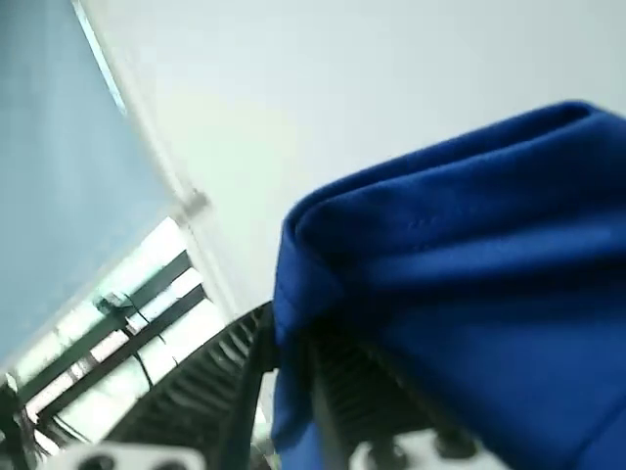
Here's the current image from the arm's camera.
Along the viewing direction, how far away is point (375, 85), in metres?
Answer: 0.543
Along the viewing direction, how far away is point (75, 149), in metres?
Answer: 1.090
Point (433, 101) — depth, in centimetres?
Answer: 49.8
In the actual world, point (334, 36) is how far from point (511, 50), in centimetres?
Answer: 22.9
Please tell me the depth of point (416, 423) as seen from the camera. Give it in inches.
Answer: 3.3
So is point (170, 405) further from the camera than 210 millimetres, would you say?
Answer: no
